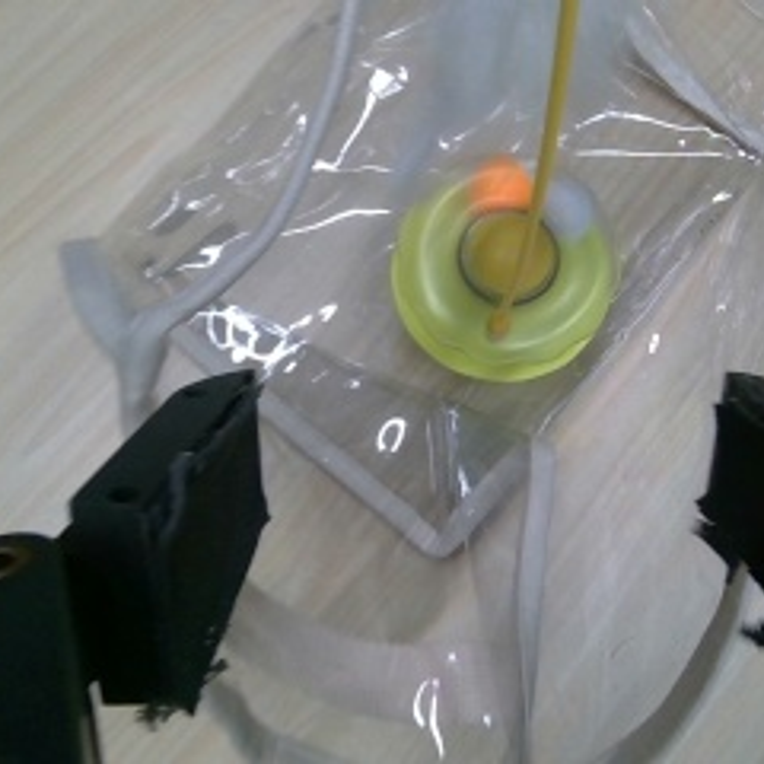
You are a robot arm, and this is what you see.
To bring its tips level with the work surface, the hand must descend 18.8 cm.
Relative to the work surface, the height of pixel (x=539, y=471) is 3.2 cm.
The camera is 30.1 cm above the work surface.
